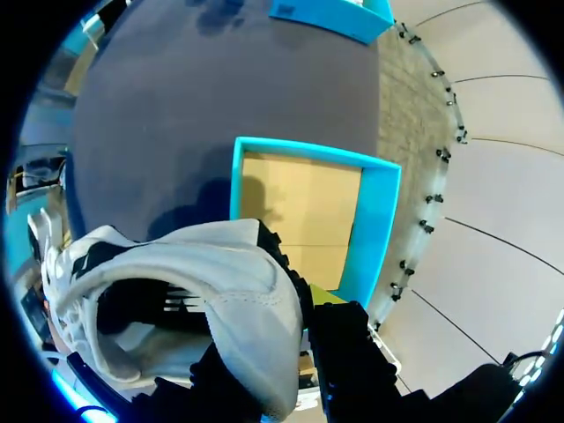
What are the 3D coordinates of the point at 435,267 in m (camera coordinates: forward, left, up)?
(1.395, -1.395, -0.500)

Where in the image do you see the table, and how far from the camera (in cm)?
[177, 115], 30.7 cm

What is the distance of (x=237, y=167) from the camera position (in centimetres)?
24.6

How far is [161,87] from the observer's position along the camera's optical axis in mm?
272

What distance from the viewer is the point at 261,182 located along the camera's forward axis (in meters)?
0.392

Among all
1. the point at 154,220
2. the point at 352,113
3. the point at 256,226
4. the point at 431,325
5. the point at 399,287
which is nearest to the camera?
the point at 256,226

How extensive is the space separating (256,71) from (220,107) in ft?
0.390

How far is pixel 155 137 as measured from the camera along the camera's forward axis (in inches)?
12.03

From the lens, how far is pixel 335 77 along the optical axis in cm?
36.4

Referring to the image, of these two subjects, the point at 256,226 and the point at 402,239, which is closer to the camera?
the point at 256,226

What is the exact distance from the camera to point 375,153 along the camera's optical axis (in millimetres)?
444

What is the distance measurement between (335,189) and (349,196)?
43 millimetres

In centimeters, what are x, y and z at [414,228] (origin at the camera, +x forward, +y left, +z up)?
(162.0, -123.3, -12.1)

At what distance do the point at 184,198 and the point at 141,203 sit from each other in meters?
0.125

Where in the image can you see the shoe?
(177, 282)

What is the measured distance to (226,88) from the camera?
31.9 centimetres

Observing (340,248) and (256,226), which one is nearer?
(256,226)

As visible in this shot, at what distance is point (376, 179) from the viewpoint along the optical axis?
0.380m

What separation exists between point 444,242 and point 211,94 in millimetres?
2031
